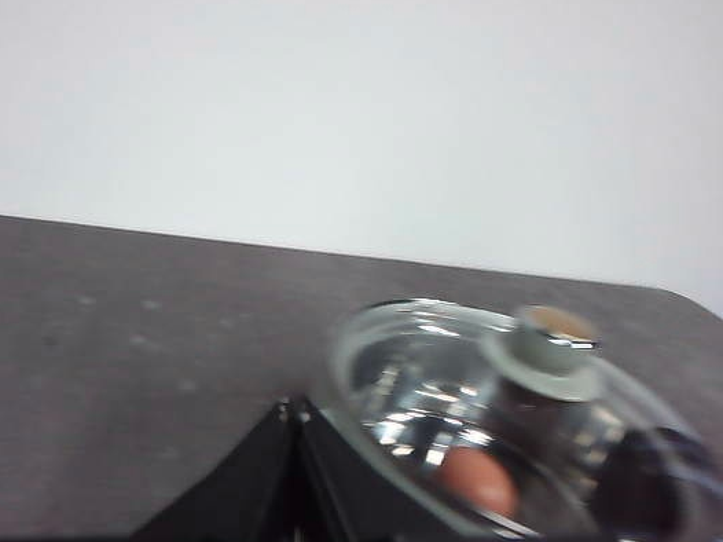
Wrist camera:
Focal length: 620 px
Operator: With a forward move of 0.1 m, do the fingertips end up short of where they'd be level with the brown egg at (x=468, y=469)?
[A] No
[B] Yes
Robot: B
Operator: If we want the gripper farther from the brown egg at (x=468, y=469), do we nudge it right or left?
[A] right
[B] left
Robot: B
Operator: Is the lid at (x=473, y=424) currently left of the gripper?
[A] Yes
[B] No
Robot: B
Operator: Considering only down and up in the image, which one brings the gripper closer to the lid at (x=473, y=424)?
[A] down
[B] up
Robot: A
